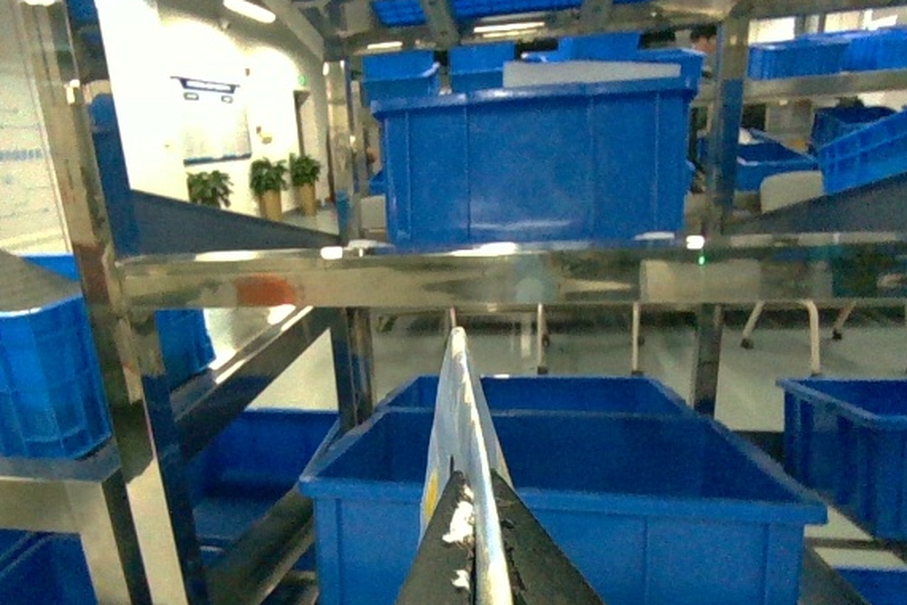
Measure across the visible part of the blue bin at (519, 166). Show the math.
Real size ~ 32.6 cm
Endpoints: (387, 176), (685, 155)
Apparent size = sqrt((685 - 387)**2 + (176 - 155)**2) = 299 px
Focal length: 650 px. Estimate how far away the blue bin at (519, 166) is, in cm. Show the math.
Depth = focal length * real size / apparent size = 650 * 32.6 / 299 = 70.9 cm
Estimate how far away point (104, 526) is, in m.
0.597
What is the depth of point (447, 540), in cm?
8.0
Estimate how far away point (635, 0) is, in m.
0.956
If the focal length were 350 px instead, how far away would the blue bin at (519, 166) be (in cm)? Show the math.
Depth = focal length * real size / apparent size = 350 * 32.6 / 299 = 38.2 cm
